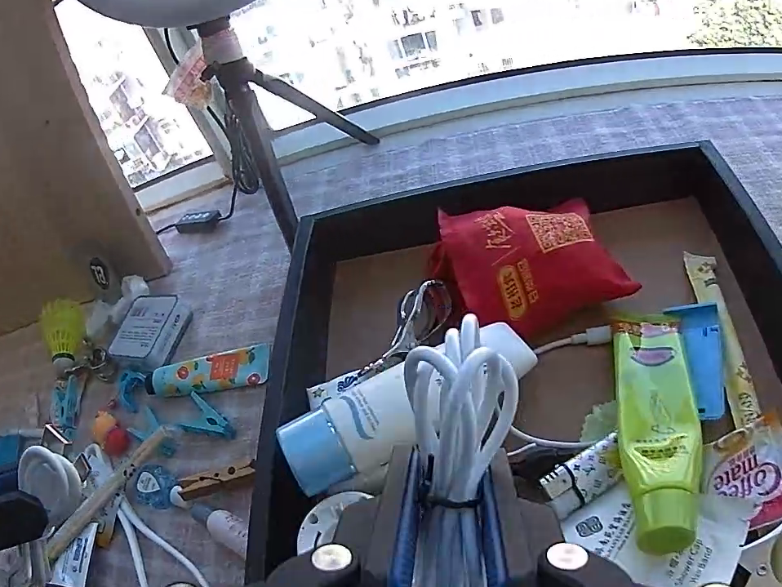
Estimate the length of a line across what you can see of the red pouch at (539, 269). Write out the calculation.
True size ≈ 11.5 cm
Edges: (438, 278), (618, 263)
Size in pixels = √((618 - 438)² + (278 - 263)²) = 181 px
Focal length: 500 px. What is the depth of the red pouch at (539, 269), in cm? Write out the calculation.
Distance = focal length × true size / size in pixels = 500 × 11.5 / 181 = 31.8 cm
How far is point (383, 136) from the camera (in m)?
0.51
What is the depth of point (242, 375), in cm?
34.9
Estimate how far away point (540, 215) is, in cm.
31.8
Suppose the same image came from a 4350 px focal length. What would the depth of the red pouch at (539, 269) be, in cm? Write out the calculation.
Distance = focal length × true size / size in pixels = 4350 × 11.5 / 181 = 276.4 cm
